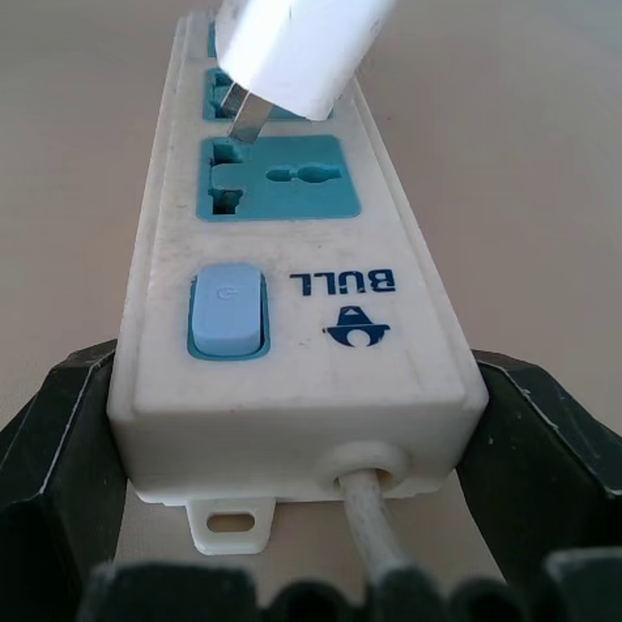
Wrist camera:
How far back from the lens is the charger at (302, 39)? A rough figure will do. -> Roughly 9 cm from the viewpoint.
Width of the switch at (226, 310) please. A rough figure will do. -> It's about 1 cm across.
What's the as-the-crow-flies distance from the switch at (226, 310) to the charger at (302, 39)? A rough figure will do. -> That's roughly 5 cm.
